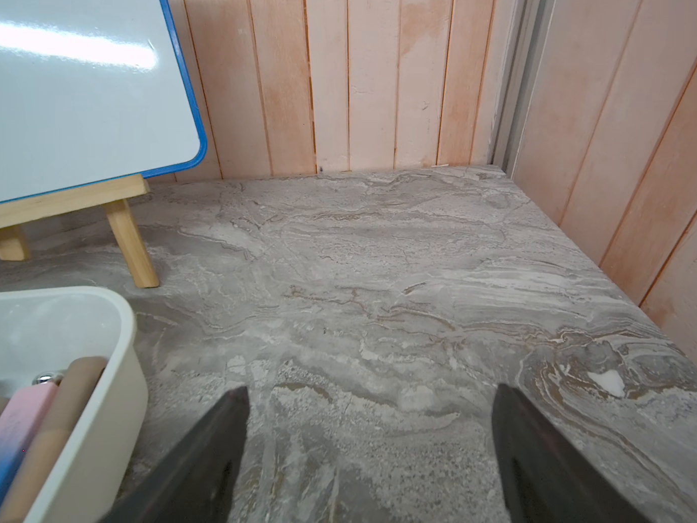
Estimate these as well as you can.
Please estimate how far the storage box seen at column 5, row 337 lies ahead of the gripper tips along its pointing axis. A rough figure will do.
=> 4 inches.
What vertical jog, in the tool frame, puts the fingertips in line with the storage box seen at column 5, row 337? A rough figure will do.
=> 3 inches down.
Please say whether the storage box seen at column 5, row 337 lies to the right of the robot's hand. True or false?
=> false
